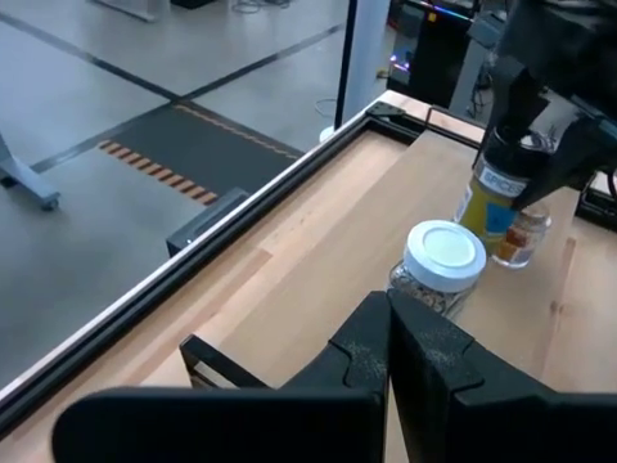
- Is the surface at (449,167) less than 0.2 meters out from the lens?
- nope
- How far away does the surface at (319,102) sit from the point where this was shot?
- 2.48 meters
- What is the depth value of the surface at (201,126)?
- 2.17 meters
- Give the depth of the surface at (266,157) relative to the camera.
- 2.02 meters
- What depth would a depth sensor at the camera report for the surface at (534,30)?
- 0.22 meters
